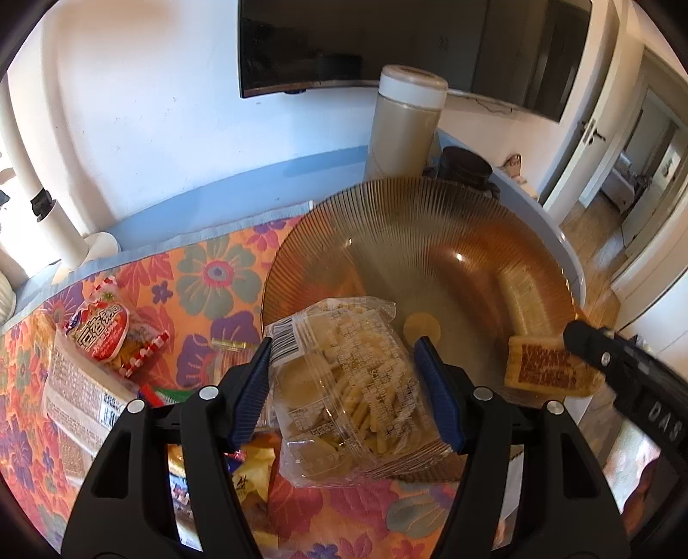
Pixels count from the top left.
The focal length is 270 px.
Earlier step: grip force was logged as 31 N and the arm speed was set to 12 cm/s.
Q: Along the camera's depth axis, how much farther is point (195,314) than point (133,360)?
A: 6.4cm
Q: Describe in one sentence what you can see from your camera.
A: A black gripper holds a clear packet of food by a large ribbed brown glass bowl, with other packaged snacks on a floral cloth and a tall lidded container behind.
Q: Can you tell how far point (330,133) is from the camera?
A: 42.8cm
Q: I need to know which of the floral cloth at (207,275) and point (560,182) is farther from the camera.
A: Point (560,182)
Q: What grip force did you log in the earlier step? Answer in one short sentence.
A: The logged grip force was 31 N.
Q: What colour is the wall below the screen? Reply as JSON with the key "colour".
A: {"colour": "white"}
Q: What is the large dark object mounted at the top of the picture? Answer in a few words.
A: A flat-screen TV
